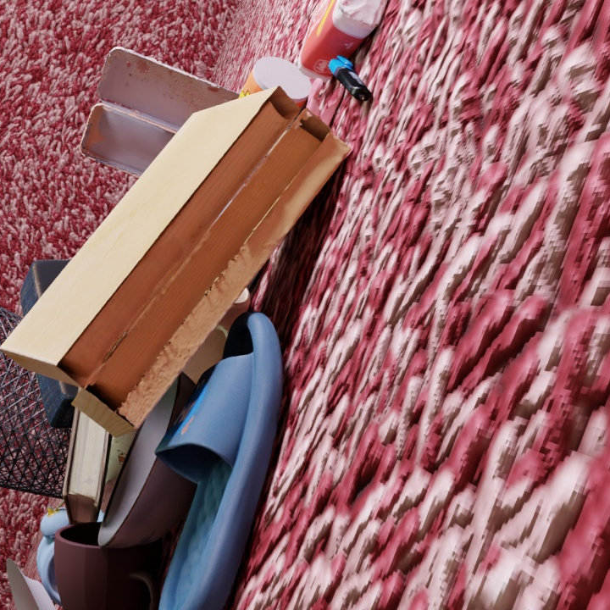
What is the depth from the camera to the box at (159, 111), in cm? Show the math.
Edges: (112, 48), (236, 98)
Physical size across the view ~ 17.3 cm
Apparent size = sqrt((236 - 112)**2 + (98 - 48)**2) = 134 px
Focal length ~ 780 px
Depth = focal length * physical size / apparent size = 780 * 17.3 / 134 = 100.7 cm
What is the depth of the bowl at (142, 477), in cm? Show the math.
Edges: (187, 376), (124, 548)
Physical size across the view ~ 14.1 cm
Apparent size = sqrt((187 - 124)**2 + (548 - 376)**2) = 183 px
Depth = focal length * physical size / apparent size = 780 * 14.1 / 183 = 60.1 cm
